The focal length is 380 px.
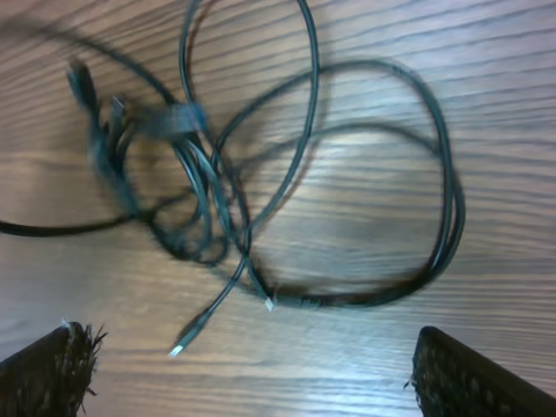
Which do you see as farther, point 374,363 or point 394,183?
point 374,363

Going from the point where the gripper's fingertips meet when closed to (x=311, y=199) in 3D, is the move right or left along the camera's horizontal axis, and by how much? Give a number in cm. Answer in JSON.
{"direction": "right", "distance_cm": 2.6}

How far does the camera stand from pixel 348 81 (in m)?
0.226

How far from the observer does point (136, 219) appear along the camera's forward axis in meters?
0.292

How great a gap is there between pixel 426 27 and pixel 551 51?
0.062 metres

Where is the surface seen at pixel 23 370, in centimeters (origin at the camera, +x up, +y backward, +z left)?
(-3.0, -6.7, 4.7)

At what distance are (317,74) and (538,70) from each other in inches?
4.50

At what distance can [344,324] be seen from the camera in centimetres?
25.7

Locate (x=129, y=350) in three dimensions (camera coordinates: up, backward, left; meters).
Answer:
(-0.124, -0.322, 0.131)

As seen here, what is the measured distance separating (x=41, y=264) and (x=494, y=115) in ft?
1.226

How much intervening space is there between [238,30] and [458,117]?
14.4 centimetres

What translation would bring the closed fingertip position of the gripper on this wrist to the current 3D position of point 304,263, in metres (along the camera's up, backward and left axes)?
(-0.003, -0.163, -0.023)

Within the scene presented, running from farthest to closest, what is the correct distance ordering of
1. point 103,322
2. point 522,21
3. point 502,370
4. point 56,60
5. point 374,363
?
point 103,322
point 56,60
point 374,363
point 522,21
point 502,370

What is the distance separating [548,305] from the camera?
218 mm

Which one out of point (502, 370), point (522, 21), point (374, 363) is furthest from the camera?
point (374, 363)

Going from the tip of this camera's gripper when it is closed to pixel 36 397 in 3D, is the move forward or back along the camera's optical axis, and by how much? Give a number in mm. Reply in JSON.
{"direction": "back", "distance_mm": 26}

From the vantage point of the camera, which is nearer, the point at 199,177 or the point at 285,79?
the point at 285,79

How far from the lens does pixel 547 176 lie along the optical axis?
0.206 metres

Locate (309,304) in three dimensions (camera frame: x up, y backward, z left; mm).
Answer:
(-66, -262, -22)

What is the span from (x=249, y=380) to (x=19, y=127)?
0.943ft

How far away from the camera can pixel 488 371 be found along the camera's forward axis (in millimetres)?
72

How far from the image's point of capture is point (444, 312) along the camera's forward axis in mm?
236

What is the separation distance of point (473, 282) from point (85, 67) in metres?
0.309

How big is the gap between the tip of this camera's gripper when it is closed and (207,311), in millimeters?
205

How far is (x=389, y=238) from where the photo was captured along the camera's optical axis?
237 millimetres

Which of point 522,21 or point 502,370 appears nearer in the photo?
point 502,370

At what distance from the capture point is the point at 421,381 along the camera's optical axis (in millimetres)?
95
